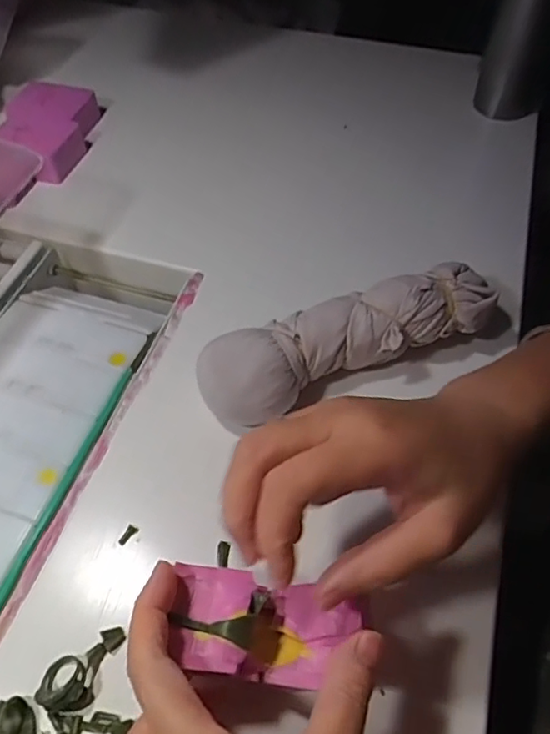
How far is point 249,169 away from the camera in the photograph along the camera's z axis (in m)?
0.777

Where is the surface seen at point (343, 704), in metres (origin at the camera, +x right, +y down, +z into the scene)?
(0.027, 0.134, 0.223)

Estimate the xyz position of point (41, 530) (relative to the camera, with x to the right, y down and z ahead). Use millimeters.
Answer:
(-139, 97, 333)

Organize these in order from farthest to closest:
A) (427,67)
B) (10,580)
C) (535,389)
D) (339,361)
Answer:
(427,67), (339,361), (10,580), (535,389)

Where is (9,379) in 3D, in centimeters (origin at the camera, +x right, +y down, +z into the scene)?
(-18.4, 0.8, 38.9)

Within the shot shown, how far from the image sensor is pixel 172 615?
263mm

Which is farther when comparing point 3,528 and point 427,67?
point 427,67

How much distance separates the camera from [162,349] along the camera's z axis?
41.9 cm

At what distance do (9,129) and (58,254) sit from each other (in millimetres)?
146

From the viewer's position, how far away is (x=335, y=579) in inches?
9.07

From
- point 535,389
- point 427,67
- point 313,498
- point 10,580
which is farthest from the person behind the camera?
point 427,67

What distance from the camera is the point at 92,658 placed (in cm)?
29.4

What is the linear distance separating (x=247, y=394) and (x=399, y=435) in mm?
142

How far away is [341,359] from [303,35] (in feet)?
1.699

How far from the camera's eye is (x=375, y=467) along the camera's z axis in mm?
218

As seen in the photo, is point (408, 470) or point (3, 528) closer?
point (408, 470)

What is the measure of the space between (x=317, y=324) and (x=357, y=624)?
0.182 meters

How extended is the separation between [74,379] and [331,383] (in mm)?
180

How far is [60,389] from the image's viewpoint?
38.5 cm

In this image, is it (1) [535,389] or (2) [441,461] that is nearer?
(2) [441,461]

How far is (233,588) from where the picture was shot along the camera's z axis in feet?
0.891

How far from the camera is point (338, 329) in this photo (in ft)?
1.207

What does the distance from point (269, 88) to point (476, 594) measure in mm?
596
